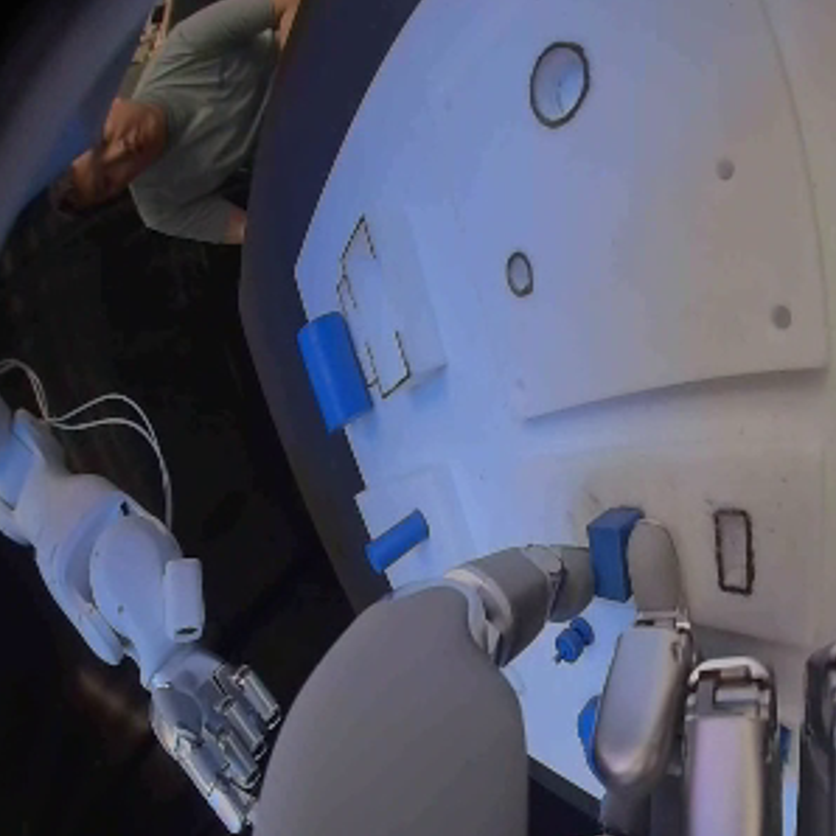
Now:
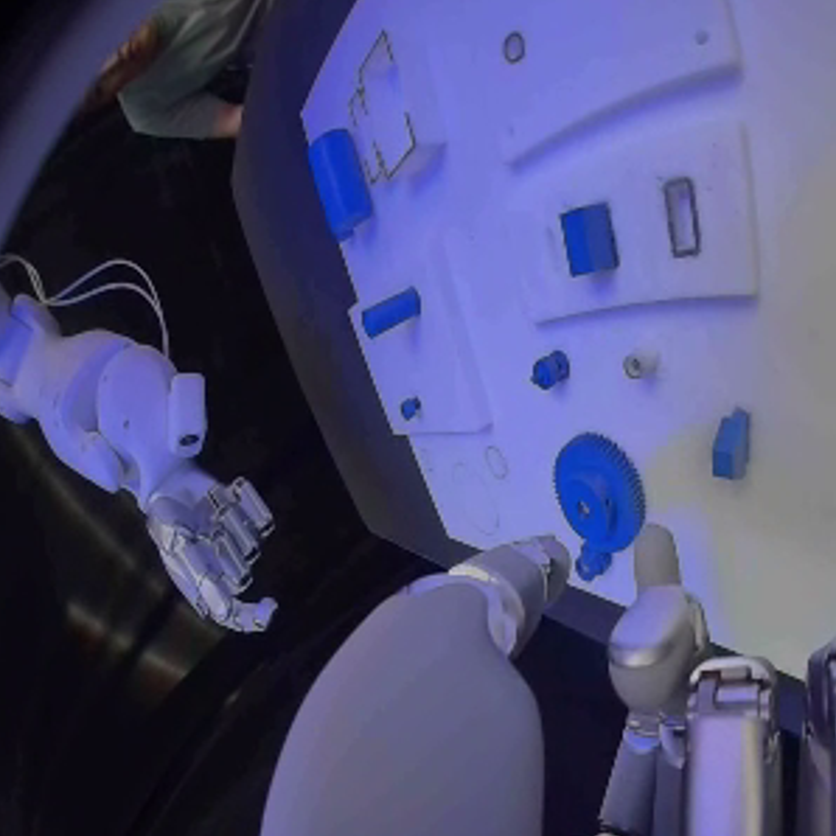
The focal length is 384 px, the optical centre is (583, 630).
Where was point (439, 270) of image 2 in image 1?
[446, 498]
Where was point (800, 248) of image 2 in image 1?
out of view
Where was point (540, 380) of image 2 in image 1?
[562, 659]
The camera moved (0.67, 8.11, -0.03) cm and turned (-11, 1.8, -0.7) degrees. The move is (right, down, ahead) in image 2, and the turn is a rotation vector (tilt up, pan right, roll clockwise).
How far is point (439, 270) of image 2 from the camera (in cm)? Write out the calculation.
Match in image 1: (446, 498)
Lens distortion: too large to triangulate
Depth ≈ 18.3 cm
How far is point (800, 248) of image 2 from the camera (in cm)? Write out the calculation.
Match in image 1: out of view, so can't triangulate
Depth ≈ 9.4 cm
